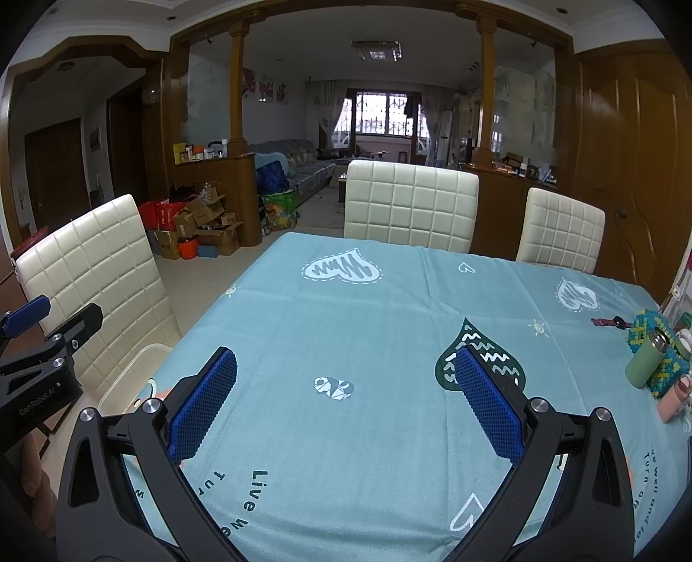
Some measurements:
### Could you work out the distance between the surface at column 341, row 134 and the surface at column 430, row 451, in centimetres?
598.5

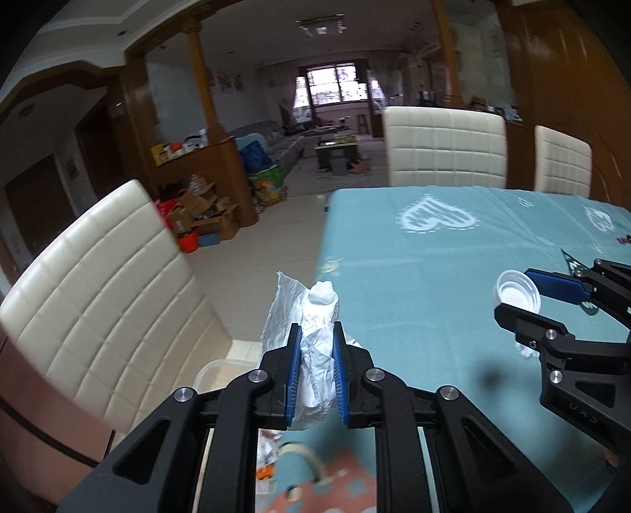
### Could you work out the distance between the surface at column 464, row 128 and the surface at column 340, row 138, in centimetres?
273.7

